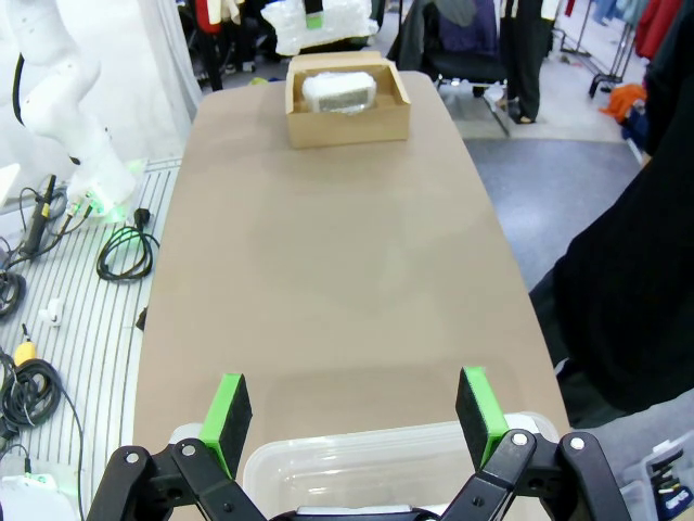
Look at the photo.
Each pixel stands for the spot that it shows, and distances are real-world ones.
What's the spatial distance between pixel (561, 150) and pixel (272, 487)?

2.54 m.

Which of the two, pixel (447, 55) or pixel (272, 487), is further from the camera?

Pixel (447, 55).

How far are pixel (557, 99) and pixel (447, 55) from each other?

1.16 m.

Work out how far pixel (553, 121) is from the camera's viewpoint.

2.40 m.

Is pixel (557, 99) farther from the camera than pixel (561, 150)?

Yep.

What's the depth of pixel (169, 123) in this frame?

1.86 m.

